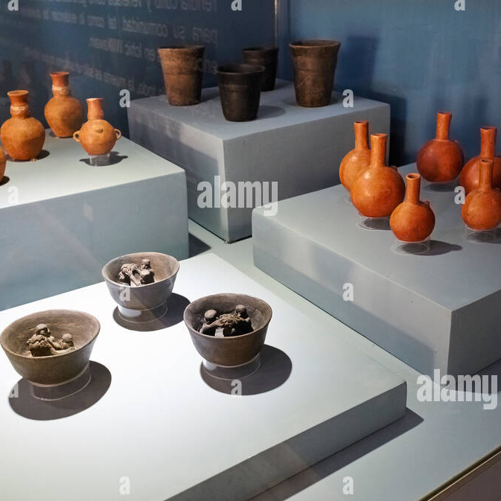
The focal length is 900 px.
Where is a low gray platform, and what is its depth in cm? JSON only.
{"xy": [161, 412], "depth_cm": 140.6}
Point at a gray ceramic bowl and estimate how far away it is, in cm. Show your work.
Pixel: (56, 361)
Edges: (5, 355), (99, 333)
Span in the image = sqrt((99 - 5)^2 + (355 - 333)^2) = 97 px
Real span ≈ 15.4 cm
Depth = focal length * real span / span in the image = 900 * 15.4 / 97 = 142.9 cm
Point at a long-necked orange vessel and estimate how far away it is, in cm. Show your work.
Pixel: (378, 183)
Edges: (375, 218), (382, 132)
Span in the image = sqrt((382 - 375)^2 + (218 - 132)^2) = 86 px
Real span ≈ 16.7 cm
Depth = focal length * real span / span in the image = 900 * 16.7 / 86 = 174.8 cm
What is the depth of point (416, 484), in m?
1.34
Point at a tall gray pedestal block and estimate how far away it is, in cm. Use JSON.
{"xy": [450, 275], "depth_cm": 157.8}
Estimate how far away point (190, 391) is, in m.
1.45
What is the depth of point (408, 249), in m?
1.68
